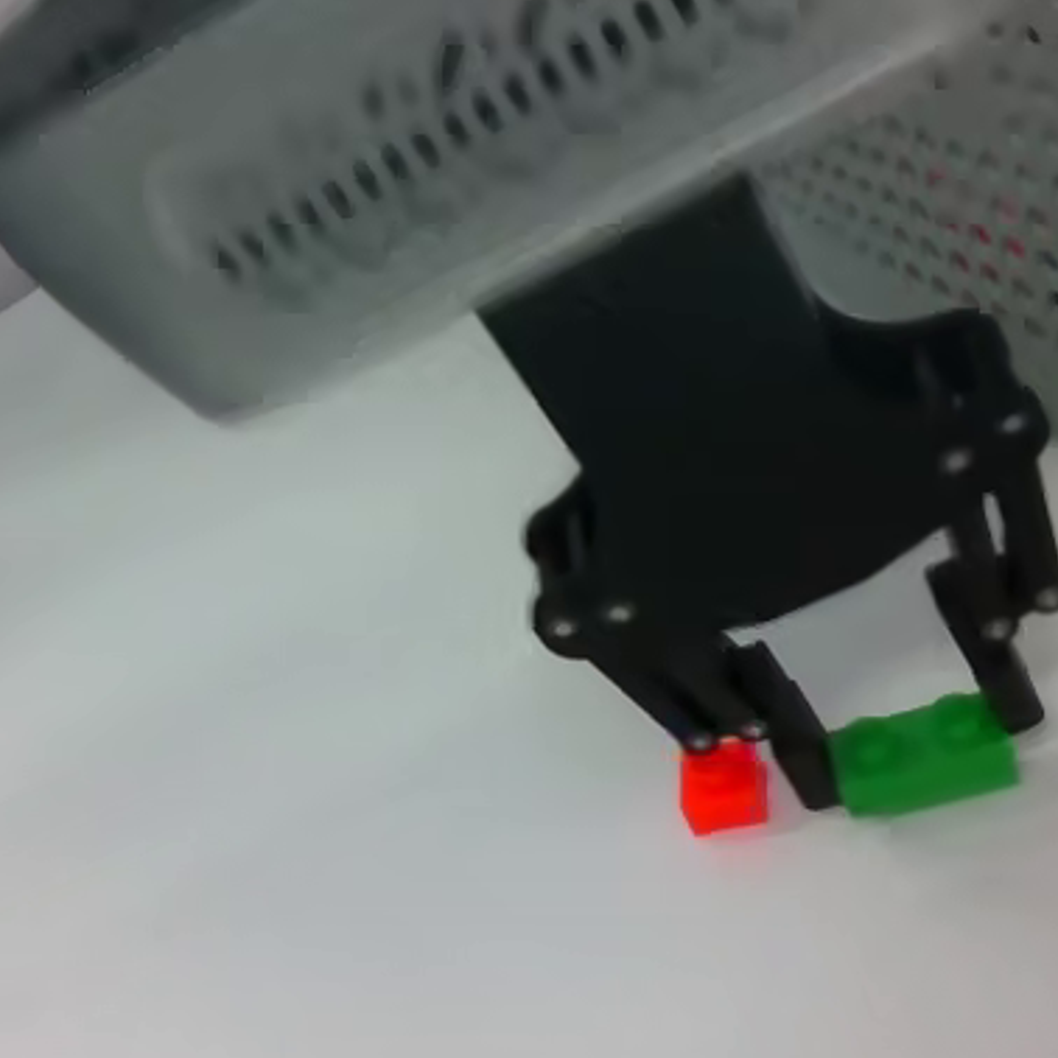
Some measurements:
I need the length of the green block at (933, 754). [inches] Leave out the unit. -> 1.2
